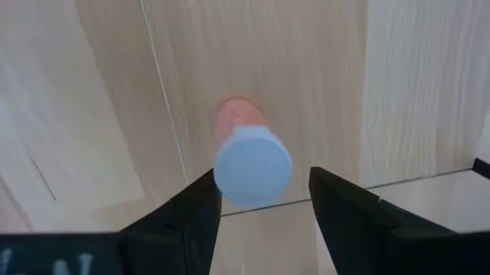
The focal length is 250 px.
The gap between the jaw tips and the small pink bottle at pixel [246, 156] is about 3 centimetres.
